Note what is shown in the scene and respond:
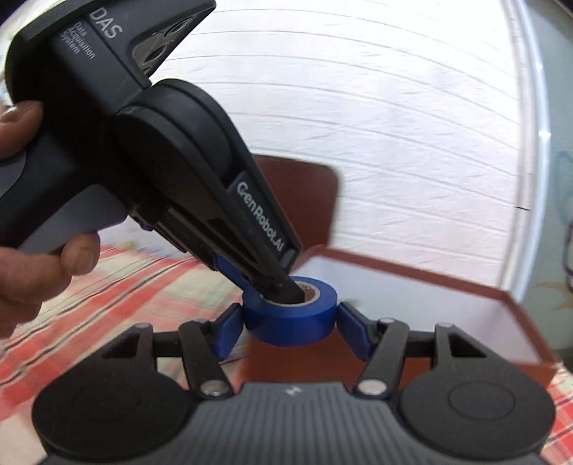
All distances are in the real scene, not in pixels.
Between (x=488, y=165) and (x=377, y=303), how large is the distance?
1.533ft

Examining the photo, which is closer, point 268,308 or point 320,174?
point 268,308

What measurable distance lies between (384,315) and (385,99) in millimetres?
440

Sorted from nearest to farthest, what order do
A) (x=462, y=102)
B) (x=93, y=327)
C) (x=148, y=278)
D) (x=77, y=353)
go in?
(x=77, y=353) < (x=93, y=327) < (x=148, y=278) < (x=462, y=102)

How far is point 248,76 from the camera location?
1.630ft

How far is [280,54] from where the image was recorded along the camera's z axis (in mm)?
481

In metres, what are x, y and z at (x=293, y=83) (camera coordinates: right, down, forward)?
(0.000, -0.351, 0.495)

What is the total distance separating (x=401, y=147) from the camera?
0.507 meters

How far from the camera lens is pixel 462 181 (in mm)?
508

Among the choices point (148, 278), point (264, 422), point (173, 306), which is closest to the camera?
point (264, 422)

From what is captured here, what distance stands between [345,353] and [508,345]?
21.2 cm

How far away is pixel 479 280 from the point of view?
552 millimetres

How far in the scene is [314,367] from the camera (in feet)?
0.661

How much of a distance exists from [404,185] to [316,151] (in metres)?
0.199

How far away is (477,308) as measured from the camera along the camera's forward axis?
29.0 centimetres

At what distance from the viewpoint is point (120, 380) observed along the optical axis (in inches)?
1.98

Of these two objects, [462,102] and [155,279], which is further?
[462,102]

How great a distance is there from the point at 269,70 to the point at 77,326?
589 millimetres

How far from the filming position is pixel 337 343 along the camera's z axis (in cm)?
18.6

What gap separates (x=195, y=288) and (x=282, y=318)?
0.346 meters

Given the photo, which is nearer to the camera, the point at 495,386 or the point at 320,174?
the point at 495,386

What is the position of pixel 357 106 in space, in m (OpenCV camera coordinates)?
(0.135, -0.296, 0.496)

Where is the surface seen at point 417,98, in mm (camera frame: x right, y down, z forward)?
(274, -330, 479)
